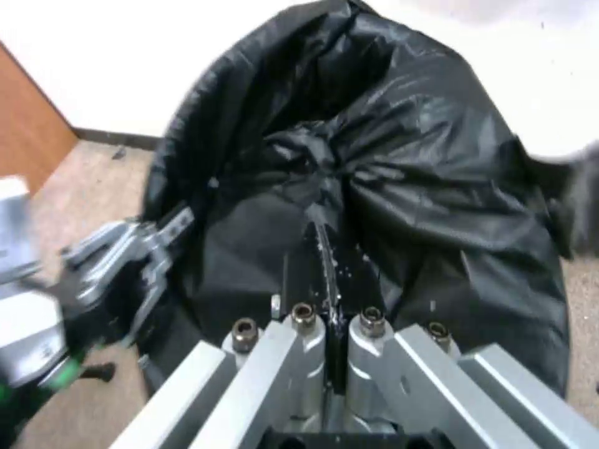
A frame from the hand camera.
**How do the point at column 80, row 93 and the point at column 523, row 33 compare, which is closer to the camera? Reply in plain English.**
Should be the point at column 523, row 33.

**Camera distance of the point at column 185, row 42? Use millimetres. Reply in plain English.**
It's 688 mm away.

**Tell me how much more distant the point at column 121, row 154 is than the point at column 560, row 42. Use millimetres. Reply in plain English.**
Just about 834 mm.

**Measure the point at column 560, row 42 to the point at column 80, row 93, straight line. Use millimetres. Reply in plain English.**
Best guess: 1354 mm.

